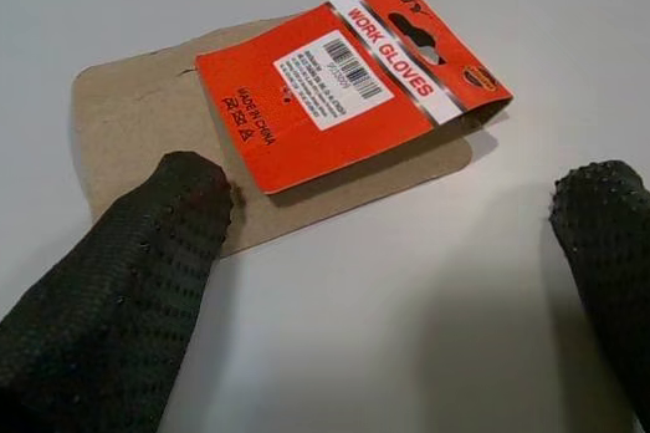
> Would you mind estimating how wide the label at <327, 76> is? Reply in plain English.
For the label at <327, 76>, the width is 17 mm.
